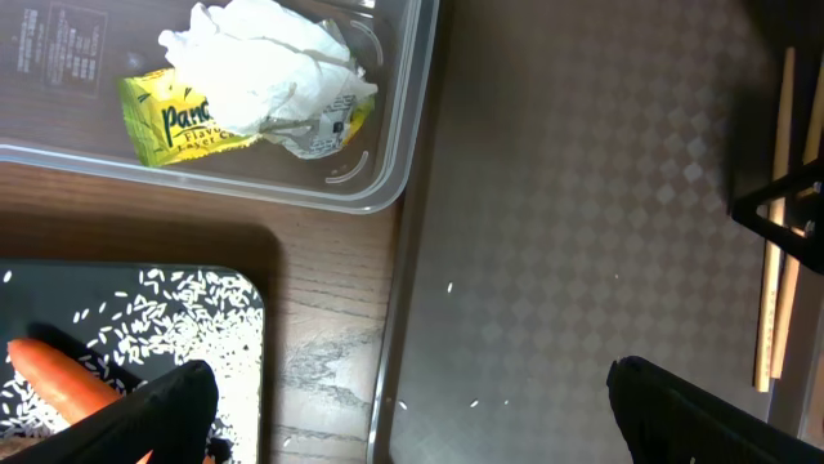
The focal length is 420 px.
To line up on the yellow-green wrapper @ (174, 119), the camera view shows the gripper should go up.
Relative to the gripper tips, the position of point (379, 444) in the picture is lower.
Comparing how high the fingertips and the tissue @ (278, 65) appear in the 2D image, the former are lower.
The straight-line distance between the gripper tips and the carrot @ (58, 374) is 240 mm.
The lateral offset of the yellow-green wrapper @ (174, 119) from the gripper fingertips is 135 mm left.
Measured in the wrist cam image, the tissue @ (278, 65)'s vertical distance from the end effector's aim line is 56 mm up.
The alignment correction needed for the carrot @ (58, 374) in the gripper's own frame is 196 mm left and 98 mm down.
